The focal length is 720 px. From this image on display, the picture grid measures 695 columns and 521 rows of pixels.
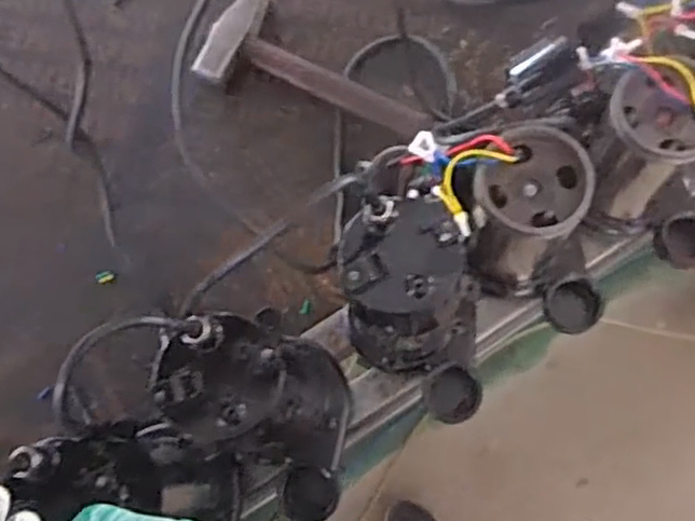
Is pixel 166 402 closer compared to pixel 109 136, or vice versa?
pixel 166 402

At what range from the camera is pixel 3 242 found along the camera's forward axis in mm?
782

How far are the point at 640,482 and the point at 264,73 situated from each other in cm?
118.3

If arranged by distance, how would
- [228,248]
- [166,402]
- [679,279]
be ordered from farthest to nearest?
1. [679,279]
2. [228,248]
3. [166,402]

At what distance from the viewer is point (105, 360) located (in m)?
0.72

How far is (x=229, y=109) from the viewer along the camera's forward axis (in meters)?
0.78

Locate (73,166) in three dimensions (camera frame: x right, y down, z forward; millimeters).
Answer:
(-281, -98, 780)

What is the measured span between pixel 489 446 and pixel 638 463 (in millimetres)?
327

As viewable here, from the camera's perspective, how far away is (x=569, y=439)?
1.46 m

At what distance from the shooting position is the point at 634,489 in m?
1.46

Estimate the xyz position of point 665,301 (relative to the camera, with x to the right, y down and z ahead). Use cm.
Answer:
(66.7, 8.5, 143.9)

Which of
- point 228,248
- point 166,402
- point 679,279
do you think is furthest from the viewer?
point 679,279

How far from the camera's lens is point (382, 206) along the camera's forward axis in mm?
477

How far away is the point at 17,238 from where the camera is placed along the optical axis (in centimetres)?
78.1

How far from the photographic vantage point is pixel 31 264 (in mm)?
770

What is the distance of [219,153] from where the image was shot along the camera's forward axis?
0.76m

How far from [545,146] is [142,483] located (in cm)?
39.6

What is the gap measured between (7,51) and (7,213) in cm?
18.6

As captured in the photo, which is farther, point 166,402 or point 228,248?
point 228,248

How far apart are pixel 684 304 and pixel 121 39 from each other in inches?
46.30

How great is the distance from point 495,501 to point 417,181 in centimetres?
96.8

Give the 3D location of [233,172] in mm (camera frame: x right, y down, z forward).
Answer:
(-113, -91, 751)
